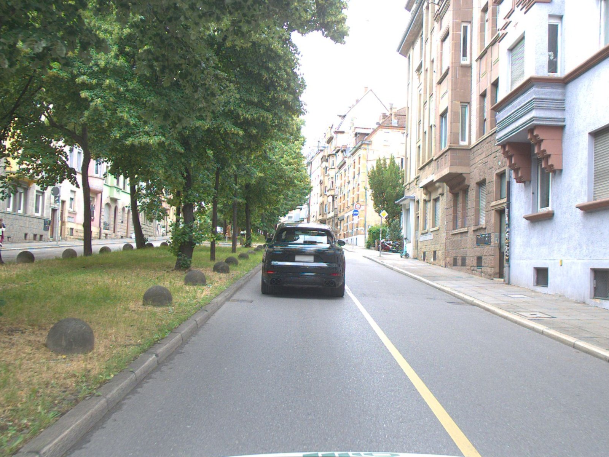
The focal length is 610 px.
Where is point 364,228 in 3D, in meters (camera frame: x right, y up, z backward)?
(7.16, -0.02, -72.53)

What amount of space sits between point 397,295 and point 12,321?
10.1 m

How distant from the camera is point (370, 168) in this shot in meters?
72.9

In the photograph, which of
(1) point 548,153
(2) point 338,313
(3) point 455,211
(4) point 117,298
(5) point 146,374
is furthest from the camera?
(3) point 455,211

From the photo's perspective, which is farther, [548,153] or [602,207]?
[548,153]

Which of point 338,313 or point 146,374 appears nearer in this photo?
point 146,374

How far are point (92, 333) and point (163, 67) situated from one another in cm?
482

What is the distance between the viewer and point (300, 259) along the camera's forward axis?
13.4m

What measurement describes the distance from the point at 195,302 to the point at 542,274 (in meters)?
10.7

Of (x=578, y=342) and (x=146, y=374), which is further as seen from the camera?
(x=578, y=342)

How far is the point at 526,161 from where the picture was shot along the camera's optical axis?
18.1 metres

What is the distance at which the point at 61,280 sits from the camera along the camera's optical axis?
12.9m

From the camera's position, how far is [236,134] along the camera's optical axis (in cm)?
1646

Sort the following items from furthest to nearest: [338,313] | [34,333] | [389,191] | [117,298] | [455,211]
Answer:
[389,191]
[455,211]
[338,313]
[117,298]
[34,333]

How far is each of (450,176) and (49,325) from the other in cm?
2068

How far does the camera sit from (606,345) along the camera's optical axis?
8803mm

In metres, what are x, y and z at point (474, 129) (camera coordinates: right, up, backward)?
(6.86, 3.81, -24.59)

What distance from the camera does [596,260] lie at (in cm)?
1407

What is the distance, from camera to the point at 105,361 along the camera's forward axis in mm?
6183

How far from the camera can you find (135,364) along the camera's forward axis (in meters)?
6.35

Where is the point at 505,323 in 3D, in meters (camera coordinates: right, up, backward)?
(3.84, -1.72, -11.64)

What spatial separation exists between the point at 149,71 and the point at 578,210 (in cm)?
1074

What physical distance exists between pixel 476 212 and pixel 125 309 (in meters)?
17.4
